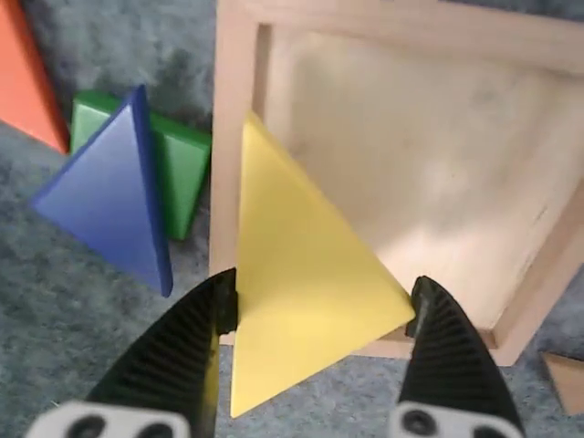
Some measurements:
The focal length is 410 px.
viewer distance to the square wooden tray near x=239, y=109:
12 cm
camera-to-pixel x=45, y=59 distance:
12 cm
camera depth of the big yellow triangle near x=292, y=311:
12 cm
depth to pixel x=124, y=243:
13 cm
